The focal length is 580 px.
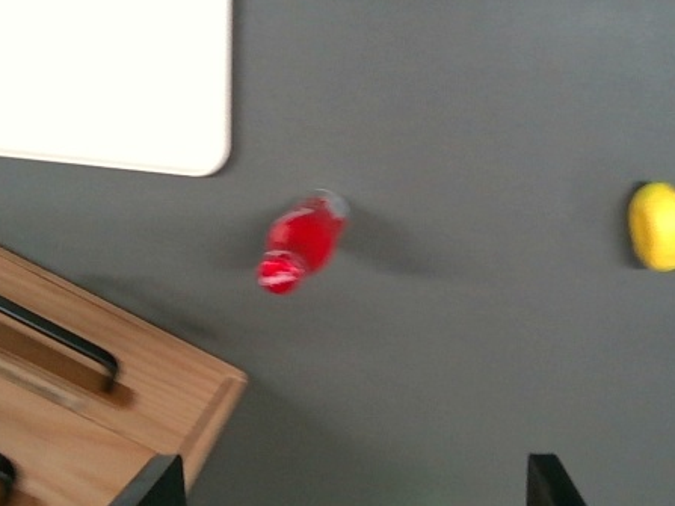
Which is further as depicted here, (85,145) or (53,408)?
(85,145)

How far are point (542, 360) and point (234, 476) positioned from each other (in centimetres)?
38.0

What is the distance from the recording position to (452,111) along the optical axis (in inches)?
21.06

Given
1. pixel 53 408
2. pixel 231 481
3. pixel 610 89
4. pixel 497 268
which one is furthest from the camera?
pixel 231 481

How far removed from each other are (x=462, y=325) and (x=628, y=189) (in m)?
0.211

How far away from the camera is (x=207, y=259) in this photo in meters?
0.609

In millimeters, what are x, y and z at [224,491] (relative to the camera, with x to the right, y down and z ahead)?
(-134, 284, 697)

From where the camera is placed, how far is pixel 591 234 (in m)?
0.553

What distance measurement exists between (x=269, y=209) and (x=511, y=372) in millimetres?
305

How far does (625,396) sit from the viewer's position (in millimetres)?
600

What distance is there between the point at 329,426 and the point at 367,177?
285 mm

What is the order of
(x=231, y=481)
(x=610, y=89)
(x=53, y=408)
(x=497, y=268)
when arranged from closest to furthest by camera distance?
(x=53, y=408) → (x=610, y=89) → (x=497, y=268) → (x=231, y=481)

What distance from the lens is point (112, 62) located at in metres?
0.559

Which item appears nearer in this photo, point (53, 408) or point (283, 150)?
point (53, 408)

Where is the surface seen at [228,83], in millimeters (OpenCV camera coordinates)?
(-100, -157, 552)

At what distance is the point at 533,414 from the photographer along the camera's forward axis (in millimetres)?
620

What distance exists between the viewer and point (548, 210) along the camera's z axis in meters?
0.552

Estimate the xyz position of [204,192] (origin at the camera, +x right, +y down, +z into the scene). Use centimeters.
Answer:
(-13.0, -5.9, 58.7)

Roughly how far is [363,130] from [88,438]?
35.0 cm

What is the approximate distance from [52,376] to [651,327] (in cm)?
56.8

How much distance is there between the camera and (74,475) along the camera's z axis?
431 millimetres

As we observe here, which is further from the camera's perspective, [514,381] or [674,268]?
[514,381]

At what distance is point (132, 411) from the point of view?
0.512m
